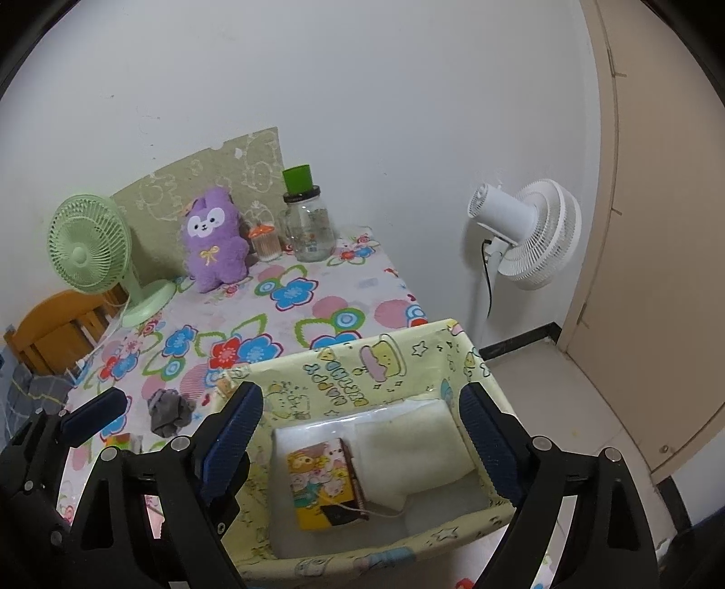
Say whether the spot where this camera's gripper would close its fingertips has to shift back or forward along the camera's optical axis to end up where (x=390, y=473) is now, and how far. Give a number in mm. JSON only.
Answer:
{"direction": "forward", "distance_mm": 54}

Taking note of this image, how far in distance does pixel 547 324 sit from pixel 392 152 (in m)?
1.077

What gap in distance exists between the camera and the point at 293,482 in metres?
0.186

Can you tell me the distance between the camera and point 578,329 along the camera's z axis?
96.9cm

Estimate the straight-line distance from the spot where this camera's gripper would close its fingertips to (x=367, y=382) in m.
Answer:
0.099

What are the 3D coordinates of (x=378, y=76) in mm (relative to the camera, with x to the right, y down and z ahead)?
(39, -520, 457)

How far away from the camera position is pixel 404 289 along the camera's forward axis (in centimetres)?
42.8

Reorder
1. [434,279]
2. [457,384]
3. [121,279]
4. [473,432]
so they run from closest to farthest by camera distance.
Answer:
1. [473,432]
2. [457,384]
3. [121,279]
4. [434,279]

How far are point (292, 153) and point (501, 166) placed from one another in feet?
1.813

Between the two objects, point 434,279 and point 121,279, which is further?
point 434,279

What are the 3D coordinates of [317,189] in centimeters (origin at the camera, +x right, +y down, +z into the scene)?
(-7.9, -22.2, 47.3)

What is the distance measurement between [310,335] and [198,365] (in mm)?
176

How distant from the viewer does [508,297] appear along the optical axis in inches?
37.35

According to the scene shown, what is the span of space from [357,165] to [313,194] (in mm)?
183

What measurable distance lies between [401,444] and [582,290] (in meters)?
1.149

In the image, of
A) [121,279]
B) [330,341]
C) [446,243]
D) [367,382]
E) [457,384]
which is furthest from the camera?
[446,243]

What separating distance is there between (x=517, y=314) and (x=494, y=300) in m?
0.183

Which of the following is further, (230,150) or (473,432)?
(230,150)

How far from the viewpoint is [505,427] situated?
7.9 centimetres

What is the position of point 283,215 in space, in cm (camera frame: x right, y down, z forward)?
(-14.9, -18.5, 50.6)

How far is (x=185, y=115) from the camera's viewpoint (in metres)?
0.411

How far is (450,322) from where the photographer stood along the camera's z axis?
0.211 metres

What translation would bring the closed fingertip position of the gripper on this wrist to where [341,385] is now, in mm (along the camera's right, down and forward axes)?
(-17, 24, 94)

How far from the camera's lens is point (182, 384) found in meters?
0.325

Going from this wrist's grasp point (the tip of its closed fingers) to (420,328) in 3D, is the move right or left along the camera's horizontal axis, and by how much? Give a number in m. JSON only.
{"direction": "right", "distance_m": 0.045}

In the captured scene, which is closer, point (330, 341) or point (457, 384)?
point (457, 384)

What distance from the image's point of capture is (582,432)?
0.779 meters
